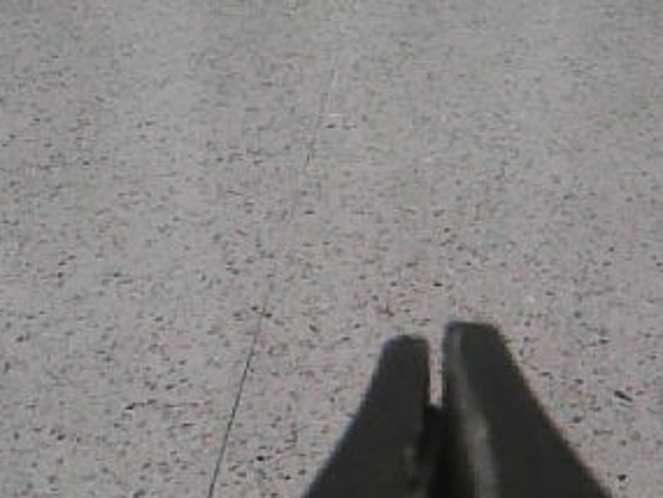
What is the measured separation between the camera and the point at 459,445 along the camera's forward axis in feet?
0.304

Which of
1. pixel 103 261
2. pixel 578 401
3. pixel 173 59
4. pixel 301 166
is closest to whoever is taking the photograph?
pixel 578 401

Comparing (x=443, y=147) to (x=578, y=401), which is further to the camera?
(x=443, y=147)

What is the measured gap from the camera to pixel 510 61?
0.555 metres

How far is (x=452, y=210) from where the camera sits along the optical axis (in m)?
0.458

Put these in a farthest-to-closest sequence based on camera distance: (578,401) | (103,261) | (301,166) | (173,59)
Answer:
(173,59) > (301,166) > (103,261) > (578,401)

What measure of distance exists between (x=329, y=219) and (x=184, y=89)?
0.120 meters

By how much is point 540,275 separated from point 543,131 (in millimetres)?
101

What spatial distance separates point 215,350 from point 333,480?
0.310 m

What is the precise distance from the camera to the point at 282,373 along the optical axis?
38.7cm

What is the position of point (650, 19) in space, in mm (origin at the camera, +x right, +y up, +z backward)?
(171, 122, -595)

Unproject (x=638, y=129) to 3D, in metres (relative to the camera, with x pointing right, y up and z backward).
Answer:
(0.139, 0.053, -0.508)

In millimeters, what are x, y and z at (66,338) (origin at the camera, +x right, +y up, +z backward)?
(-88, -29, -399)

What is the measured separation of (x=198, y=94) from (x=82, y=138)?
0.194 feet

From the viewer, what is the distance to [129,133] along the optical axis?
19.66 inches

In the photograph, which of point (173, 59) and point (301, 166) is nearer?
point (301, 166)

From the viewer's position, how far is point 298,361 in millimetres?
390

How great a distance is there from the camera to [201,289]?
418 millimetres

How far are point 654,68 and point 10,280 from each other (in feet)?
1.046

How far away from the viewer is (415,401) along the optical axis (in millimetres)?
99

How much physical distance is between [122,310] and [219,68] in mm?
173

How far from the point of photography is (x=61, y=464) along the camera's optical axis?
35.8 centimetres
